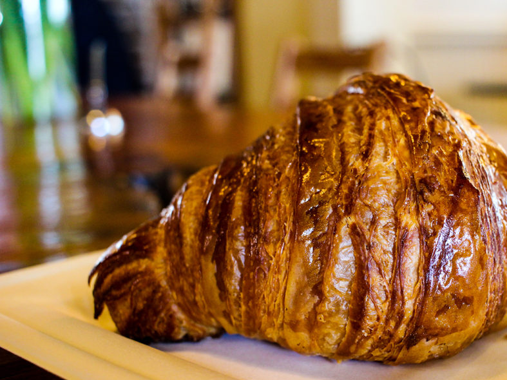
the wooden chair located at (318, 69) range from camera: 11.0 feet
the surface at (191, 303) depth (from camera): 4.4 feet
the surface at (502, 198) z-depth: 4.4 feet
